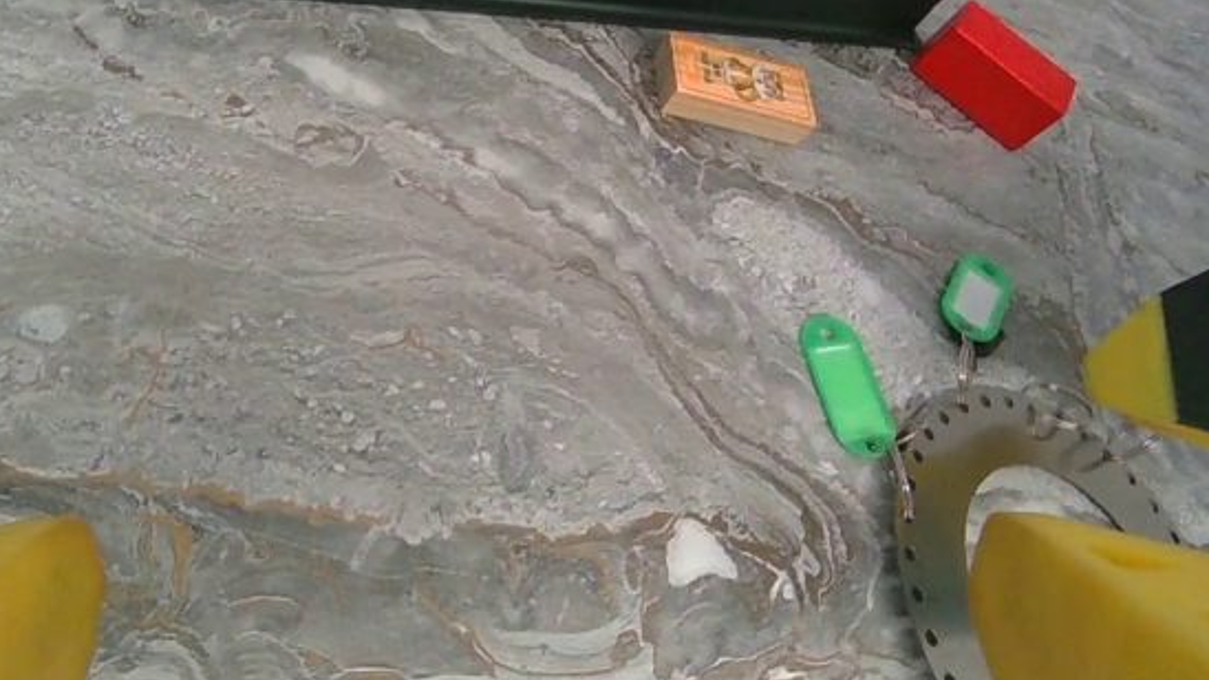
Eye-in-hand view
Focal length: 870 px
(1) Which side of the photo is the perforated disc not on, right or left?
Solution: left
(2) To tow the perforated disc further from the centre of the photo, which side of it should the rope be tied to, left or right?
Solution: right
(3) If you convert top-origin pixel y to y-up coordinates using y' = height - y, which has the smaller y', the perforated disc or the red block seen at 978,62?
Solution: the perforated disc
(4) Would tapping the red block seen at 978,62 from the left move it closer to the middle of the image?
Solution: no
